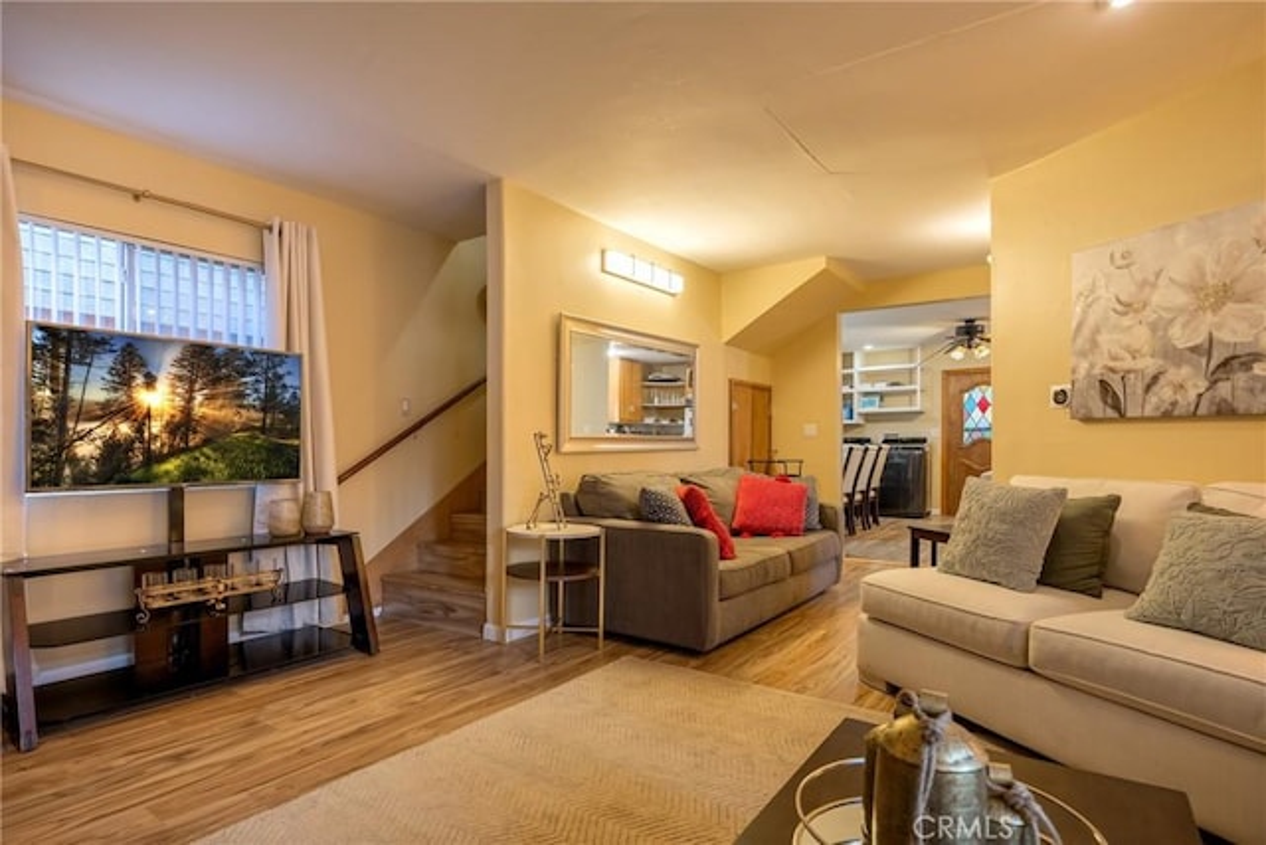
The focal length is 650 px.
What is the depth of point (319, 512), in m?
3.406
